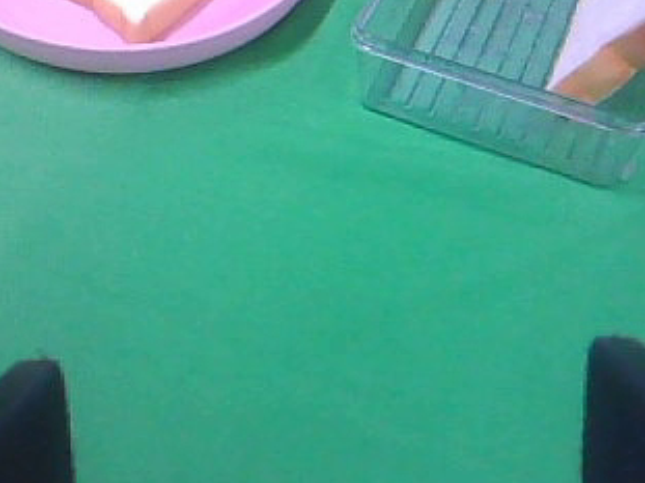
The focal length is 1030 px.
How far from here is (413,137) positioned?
0.464m

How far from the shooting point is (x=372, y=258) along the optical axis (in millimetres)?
425

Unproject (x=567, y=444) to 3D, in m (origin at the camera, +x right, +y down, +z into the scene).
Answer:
(0.088, 0.073, 0.384)

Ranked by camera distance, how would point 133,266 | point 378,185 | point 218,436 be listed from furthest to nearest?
point 378,185 → point 133,266 → point 218,436

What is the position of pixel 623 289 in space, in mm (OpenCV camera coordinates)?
(121, 19, 423)

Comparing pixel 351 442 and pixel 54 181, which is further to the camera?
pixel 54 181

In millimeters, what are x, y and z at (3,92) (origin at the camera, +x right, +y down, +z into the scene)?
(-145, -68, 465)

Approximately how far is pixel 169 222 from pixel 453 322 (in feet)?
0.403

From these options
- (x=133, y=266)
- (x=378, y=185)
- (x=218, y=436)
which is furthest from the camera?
(x=378, y=185)

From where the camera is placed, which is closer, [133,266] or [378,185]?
[133,266]

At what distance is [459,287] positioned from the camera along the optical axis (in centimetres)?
41.9

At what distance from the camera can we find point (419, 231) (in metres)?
0.434

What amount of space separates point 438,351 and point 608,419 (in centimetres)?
28.9

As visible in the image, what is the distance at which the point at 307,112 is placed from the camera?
468mm

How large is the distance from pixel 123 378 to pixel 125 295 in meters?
0.036

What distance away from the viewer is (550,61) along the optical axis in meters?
0.494

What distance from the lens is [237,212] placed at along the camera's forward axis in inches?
17.10

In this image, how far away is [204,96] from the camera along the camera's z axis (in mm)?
471

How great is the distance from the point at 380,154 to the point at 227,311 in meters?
0.104

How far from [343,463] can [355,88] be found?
7.20 inches

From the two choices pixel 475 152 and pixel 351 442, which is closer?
pixel 351 442

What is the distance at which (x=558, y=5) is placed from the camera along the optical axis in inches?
20.37

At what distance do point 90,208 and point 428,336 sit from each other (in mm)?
149
